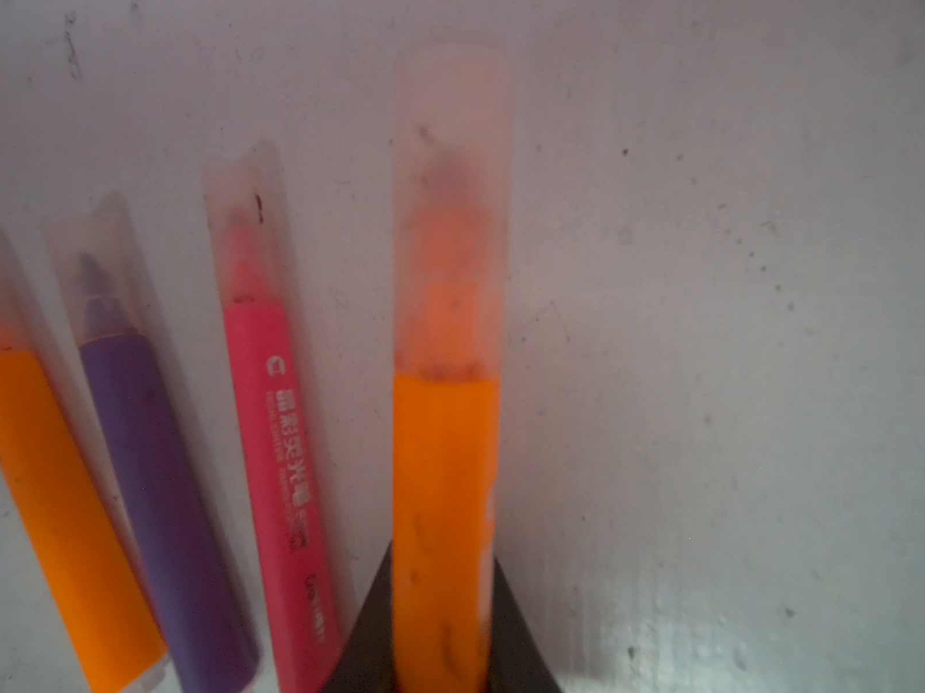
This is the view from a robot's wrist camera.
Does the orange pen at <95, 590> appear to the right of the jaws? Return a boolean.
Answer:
false
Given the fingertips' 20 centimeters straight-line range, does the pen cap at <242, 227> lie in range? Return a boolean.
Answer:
true
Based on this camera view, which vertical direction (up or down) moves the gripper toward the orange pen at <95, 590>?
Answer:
down
